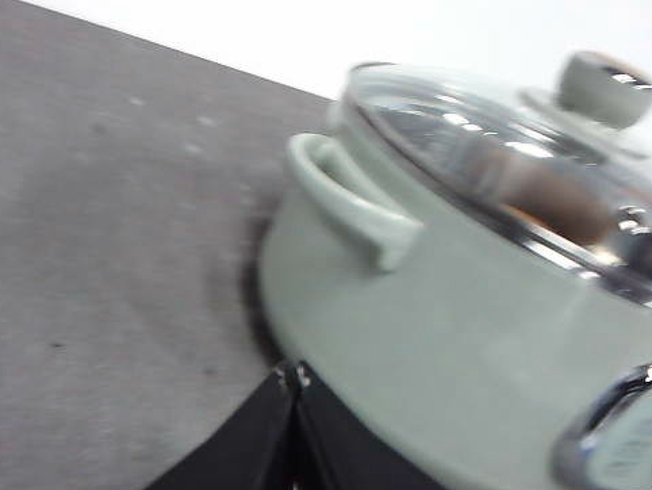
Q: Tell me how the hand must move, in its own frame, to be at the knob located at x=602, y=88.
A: 0.14 m to the right, 0.05 m up, 0.18 m forward.
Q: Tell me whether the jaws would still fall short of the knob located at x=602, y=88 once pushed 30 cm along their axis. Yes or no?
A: no
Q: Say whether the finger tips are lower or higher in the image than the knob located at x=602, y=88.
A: Lower.
